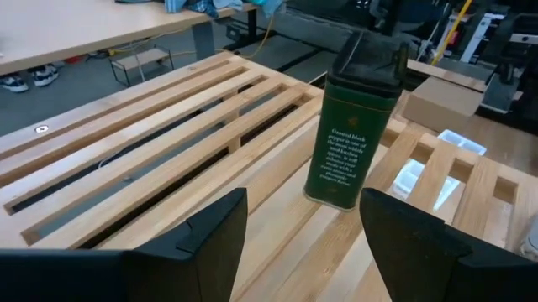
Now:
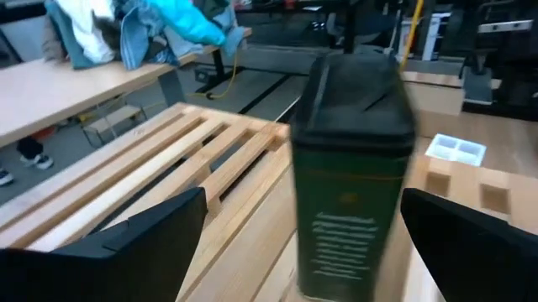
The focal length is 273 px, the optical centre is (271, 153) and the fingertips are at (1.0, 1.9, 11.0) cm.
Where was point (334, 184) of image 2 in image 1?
[346, 110]
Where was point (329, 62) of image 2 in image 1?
[361, 37]
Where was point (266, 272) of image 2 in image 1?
[283, 180]
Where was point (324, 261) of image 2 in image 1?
[328, 167]
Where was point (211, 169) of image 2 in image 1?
[240, 113]
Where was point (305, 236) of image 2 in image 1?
[321, 146]
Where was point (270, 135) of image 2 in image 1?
[300, 92]
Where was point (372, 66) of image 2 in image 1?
[389, 45]
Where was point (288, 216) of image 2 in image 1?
[306, 148]
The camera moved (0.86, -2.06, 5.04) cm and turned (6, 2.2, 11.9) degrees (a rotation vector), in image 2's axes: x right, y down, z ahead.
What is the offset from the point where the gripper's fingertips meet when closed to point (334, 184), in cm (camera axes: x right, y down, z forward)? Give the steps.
Same point in image 1: (346, 110)
Lens distortion: small
With the camera's turn undone = (346, 110) rotated by (-6, -2.2, -11.9) degrees = (327, 126)
Disparity in y = 126 - 184 = -58 px
Pixels from centre = 126 - 153 = -27 px
Depth = (focal length * move down - pixels from centre * move ahead) / disparity = (273 * (-2.06) - (-27) * 5.04) / (-58) = (-562.38 - (-136.08)) / (-58) = -426.3 / (-58) = 7.4 cm
Right of the camera = (x - centre x) * depth / focal length = (334 - 271) * 7.4 / 273 = 1.7 cm
Down from the camera = (y - centre y) * depth / focal length = (184 - 153) * 7.4 / 273 = 0.8 cm
Offset = (right, down, depth) - fingertips = (1.7, 0.8, 7.4) - (1.0, 1.9, 11.0) = (0.7, -1.1, -3.6) cm
Between the fingers? no
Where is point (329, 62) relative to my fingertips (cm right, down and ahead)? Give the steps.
Same point in image 1: (361, 37)
Lens distortion: small
With the camera's turn undone = (361, 37) rotated by (-6, -2.2, -11.9) degrees = (325, 56)
Disparity in y = 56 - 62 = -6 px, too small to triangulate
Estimated depth ~ 10.1 cm
Right of the camera = (x - centre x) * depth / focal length = (329 - 271) * 10.1 / 273 = 2.1 cm
Down from the camera = (y - centre y) * depth / focal length = (62 - 153) * 10.1 / 273 = -3.4 cm
Offset = (right, down, depth) - fingertips = (2.1, -3.4, 10.1) - (1.0, 1.9, 11.0) = (1.1, -5.3, -0.9) cm
Between the fingers? no
